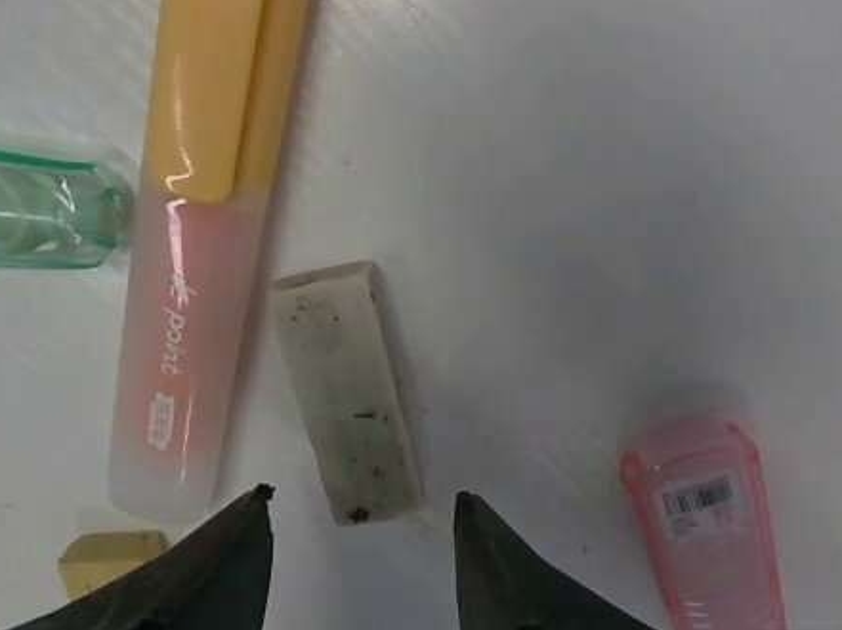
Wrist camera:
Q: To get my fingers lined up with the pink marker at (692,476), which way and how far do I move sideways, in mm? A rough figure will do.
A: Close to 67mm right.
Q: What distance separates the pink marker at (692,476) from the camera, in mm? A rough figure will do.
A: I'd say 150mm.
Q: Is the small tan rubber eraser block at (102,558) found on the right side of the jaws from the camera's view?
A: no
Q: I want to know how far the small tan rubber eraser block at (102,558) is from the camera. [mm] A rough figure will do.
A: That's 175mm.
